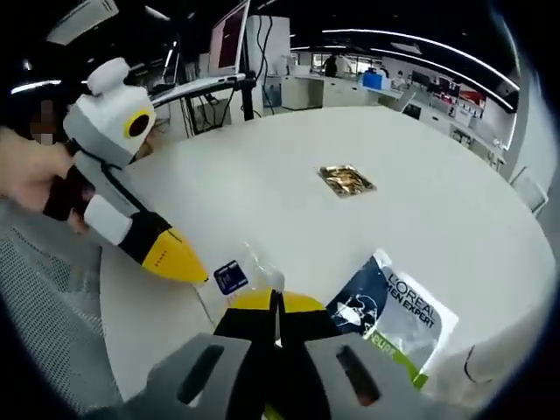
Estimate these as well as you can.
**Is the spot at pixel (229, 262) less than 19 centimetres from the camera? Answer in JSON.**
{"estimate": true}

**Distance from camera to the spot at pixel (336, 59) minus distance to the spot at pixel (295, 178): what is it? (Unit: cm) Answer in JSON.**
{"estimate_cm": 270.6}

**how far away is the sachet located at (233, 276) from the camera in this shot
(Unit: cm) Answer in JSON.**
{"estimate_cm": 14.2}

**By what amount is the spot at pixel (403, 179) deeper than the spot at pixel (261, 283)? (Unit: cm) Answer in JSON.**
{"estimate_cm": 10.3}

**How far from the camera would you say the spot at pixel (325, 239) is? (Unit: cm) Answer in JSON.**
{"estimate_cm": 16.8}

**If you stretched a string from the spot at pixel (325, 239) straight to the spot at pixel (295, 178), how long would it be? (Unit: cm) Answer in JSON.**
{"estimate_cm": 10.5}

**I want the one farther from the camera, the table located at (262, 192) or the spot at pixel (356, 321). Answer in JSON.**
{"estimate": "table located at (262, 192)"}

